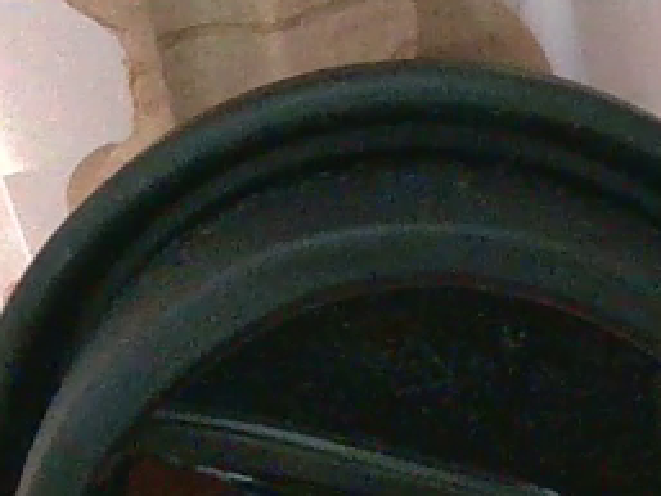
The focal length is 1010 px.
**What is the direct line distance between the round black plastic lid located at column 430, row 415 and the surface at column 459, row 322?**
about 0.8 cm

**How far does the round black plastic lid located at column 430, row 415 lie from the point of view of this shot?**
about 7.8 cm

**Distance, the surface at column 11, row 235 to the surface at column 456, row 361?**
about 15.3 cm

**Depth of the surface at column 11, row 235 from the viewer?**
about 21.1 cm

**If you stretched a string from the surface at column 158, row 415 straight to the surface at column 374, row 332, how long would it be?**
about 1.7 cm

**Quick one: depth of the surface at column 459, row 322?**
about 7.6 cm

**Tell me the distance from the viewpoint to the surface at column 374, row 332.**
about 7.7 cm

